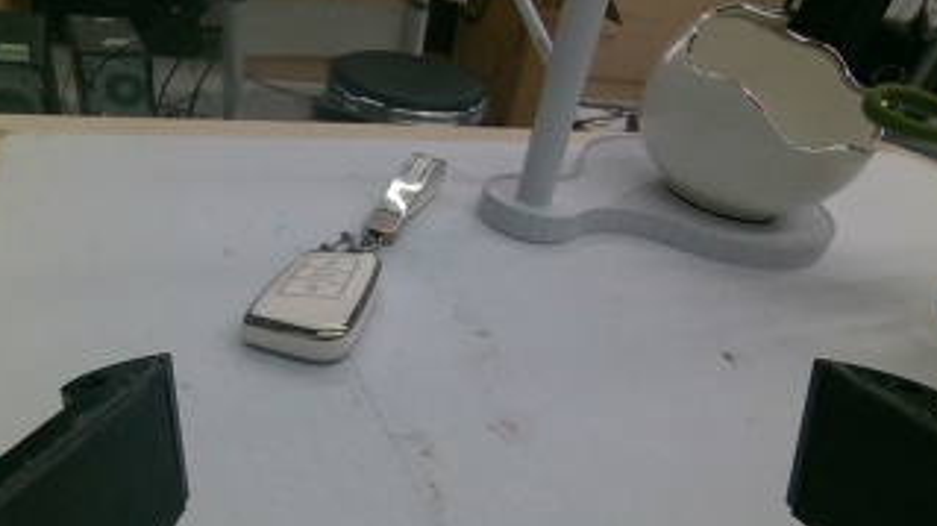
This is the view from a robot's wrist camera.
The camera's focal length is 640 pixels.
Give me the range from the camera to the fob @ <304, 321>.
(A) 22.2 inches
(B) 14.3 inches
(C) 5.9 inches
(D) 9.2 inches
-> D
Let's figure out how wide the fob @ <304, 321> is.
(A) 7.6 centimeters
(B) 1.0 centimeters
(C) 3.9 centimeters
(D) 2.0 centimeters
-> C
